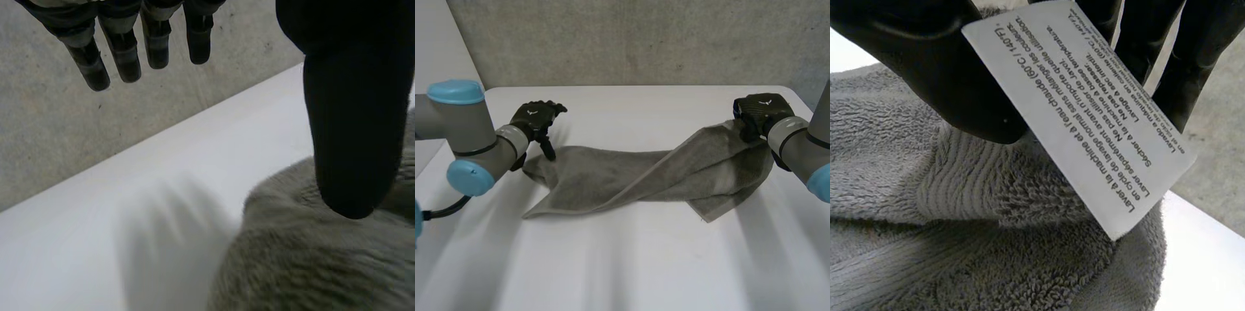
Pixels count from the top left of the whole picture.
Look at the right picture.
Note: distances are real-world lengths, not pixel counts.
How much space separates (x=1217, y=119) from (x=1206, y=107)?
27mm

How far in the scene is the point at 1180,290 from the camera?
1.213ft

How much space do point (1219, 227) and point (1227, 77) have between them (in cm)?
26.1

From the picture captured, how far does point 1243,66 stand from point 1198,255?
11.96 inches

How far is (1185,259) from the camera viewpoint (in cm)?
42.4

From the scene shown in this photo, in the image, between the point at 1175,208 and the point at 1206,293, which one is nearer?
the point at 1206,293

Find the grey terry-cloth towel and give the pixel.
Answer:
(960, 280)

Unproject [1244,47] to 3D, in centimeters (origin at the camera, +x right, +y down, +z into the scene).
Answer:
(32.3, -17.0, 47.9)

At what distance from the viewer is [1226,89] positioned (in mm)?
505

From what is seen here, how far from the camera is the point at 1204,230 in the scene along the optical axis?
20.35 inches

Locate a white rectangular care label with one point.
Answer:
(1081, 118)

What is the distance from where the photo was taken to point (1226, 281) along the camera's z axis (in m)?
0.420

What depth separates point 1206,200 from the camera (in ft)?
1.857

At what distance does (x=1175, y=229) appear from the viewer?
0.476 metres

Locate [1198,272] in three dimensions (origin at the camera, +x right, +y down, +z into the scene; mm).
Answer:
(219, 159, 412)

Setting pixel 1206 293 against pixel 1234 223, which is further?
pixel 1234 223

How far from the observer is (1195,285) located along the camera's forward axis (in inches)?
15.25

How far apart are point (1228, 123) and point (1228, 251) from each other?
8.34 inches
